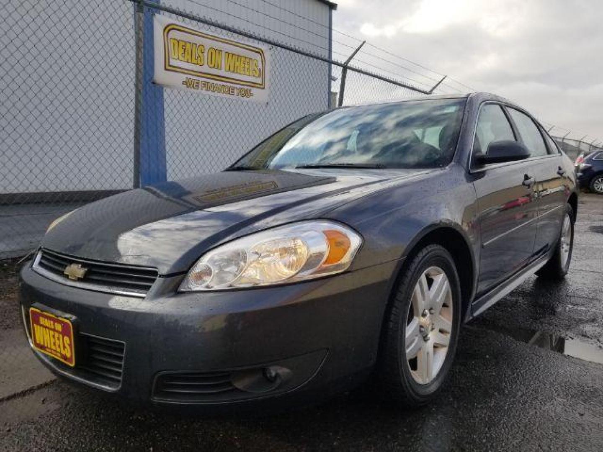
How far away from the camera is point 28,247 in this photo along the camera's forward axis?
4.38 meters

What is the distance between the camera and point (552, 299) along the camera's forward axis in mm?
3771

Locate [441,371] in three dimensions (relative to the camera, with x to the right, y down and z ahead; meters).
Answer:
(0.62, 0.65, 2.16)

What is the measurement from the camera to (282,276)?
1566 mm

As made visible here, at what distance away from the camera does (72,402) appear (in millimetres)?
2172

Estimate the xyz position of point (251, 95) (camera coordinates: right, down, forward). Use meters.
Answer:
(-0.59, -1.54, 5.76)

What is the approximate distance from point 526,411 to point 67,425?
191 cm

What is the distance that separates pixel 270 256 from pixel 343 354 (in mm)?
420

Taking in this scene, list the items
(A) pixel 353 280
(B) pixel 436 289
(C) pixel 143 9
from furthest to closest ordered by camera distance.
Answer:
(C) pixel 143 9
(B) pixel 436 289
(A) pixel 353 280

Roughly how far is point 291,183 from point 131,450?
4.14 ft

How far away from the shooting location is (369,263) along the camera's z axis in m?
1.70

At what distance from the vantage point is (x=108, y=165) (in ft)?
24.0

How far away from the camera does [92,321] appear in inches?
63.4

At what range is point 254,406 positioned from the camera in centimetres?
157

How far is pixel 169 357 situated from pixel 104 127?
6.44m

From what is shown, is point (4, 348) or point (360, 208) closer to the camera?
point (360, 208)

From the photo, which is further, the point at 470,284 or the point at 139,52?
the point at 139,52

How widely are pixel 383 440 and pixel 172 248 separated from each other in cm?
106

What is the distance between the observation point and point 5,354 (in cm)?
269

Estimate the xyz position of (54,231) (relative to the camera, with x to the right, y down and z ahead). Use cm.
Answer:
(-107, 2, 211)

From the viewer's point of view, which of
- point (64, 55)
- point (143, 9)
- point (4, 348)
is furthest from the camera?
point (64, 55)

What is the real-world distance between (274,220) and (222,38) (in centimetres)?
400
